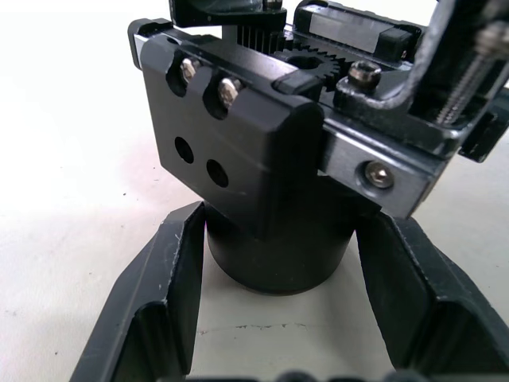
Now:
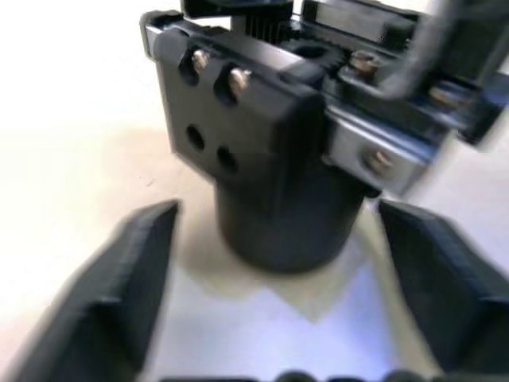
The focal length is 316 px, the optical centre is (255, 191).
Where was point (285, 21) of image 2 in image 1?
[277, 31]
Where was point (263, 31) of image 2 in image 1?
[255, 41]
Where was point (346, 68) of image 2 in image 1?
[345, 79]
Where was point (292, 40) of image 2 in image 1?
[285, 50]
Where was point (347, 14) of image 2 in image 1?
[342, 24]
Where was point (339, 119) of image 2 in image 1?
[337, 132]
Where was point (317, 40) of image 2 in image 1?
[312, 51]
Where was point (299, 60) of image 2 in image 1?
[293, 70]
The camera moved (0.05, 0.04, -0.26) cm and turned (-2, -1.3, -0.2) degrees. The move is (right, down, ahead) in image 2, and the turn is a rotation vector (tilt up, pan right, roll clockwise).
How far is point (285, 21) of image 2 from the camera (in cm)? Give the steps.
Match in image 1: (277, 31)
Lens distortion: small
With the camera's turn undone = (277, 31) rotated by (2, 1.3, 0.2) degrees = (285, 17)
Parallax in y = 17 − 21 = -4 px, too small to triangulate
Estimated depth ≈ 8.1 cm
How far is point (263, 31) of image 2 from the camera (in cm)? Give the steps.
Match in image 1: (255, 41)
Lens distortion: small
With the camera's turn undone = (255, 41) rotated by (2, 1.3, 0.2) degrees = (263, 27)
Parallax in y = 27 − 31 = -4 px, too small to triangulate
Estimated depth ≈ 8.2 cm
